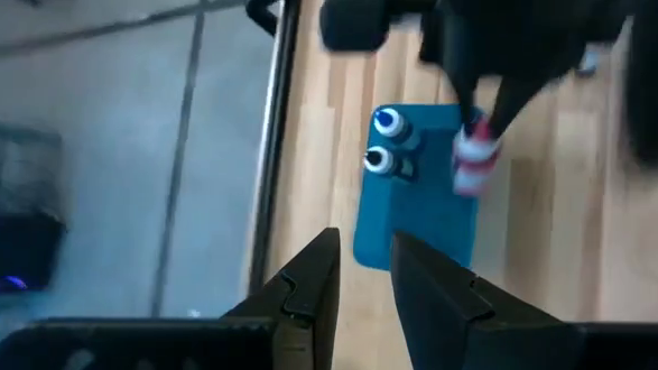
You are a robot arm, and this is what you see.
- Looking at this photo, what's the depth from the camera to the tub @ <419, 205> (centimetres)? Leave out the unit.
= 43.3
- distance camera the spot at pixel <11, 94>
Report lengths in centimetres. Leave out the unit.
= 314.4
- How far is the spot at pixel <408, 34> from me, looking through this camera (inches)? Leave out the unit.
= 19.5
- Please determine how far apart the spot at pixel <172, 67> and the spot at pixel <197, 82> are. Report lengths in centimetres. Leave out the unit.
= 26.9
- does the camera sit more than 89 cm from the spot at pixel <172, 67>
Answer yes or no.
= Yes.
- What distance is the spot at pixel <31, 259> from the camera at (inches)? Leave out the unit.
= 92.2
